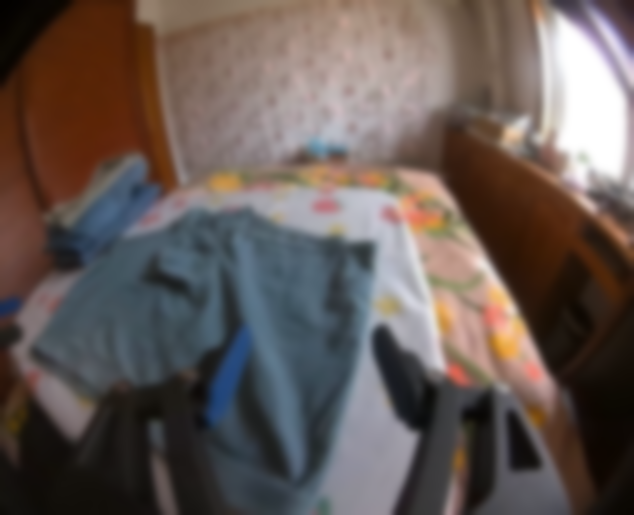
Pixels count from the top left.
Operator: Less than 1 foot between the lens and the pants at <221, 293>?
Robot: Yep
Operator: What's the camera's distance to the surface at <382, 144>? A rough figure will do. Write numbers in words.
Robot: Six feet
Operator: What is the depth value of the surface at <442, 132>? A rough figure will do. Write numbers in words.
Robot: Five feet
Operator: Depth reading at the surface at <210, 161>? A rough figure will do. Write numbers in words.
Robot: Seven feet
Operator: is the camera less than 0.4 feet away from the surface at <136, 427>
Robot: Yep
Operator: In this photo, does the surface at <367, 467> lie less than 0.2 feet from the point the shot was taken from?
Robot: Nope
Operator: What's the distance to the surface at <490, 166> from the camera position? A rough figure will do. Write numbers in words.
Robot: Four feet
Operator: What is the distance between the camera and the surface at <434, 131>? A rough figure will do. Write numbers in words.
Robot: Five feet
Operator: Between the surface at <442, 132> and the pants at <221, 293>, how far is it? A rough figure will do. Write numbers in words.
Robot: Seven feet
